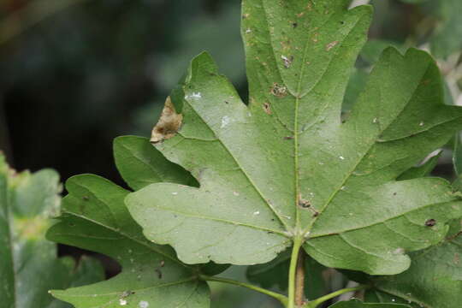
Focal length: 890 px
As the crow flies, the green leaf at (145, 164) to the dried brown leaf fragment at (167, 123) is 1.1 centimeters.
